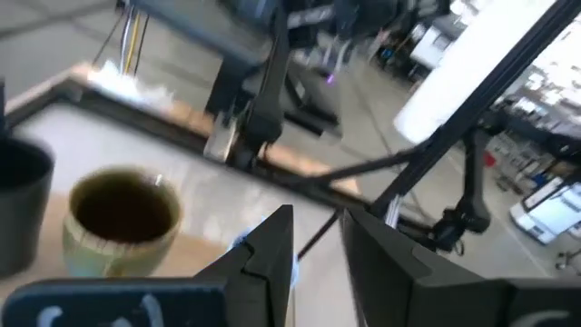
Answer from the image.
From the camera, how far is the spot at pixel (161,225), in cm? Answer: 33.2 centimeters.
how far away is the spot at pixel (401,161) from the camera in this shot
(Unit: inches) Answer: 25.0 inches.
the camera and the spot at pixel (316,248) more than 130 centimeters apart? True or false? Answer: False.
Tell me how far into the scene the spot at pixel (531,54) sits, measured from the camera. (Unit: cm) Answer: 44.4 centimeters.
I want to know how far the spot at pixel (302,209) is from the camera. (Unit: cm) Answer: 69.9 centimeters.
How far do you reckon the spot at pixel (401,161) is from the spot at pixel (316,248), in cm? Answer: 26.2 centimeters.
